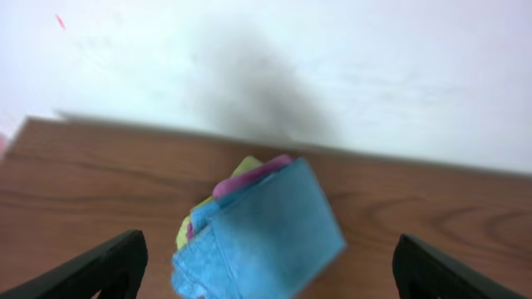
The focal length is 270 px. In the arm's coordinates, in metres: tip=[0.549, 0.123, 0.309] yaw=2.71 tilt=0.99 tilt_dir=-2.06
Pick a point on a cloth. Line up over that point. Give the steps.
Cloth: pixel (268, 241)
Spot straight below the gripper: (248, 287)
Offset right in the image: about 0.020 m
Offset up in the image: about 0.043 m
Image right, in the arm's axes = (cos(yaw), sin(yaw)) = (cos(2.71), sin(2.71)) = (-0.908, 0.418)
Image up, in the arm's axes = (-sin(yaw), cos(yaw)) = (-0.418, -0.908)
Move = offset right * image right + offset up * image up = 0.020 * (-0.908, 0.418) + 0.043 * (-0.418, -0.908) = (-0.036, -0.031) m
Goal = tip + move = (0.549, 0.123) + (-0.036, -0.031) = (0.513, 0.092) m
Length of the move = sqrt((-0.036)^2 + (-0.031)^2) = 0.048 m
Lined up to begin with (within 0.02 m)? 0.048 >= 0.02, so no
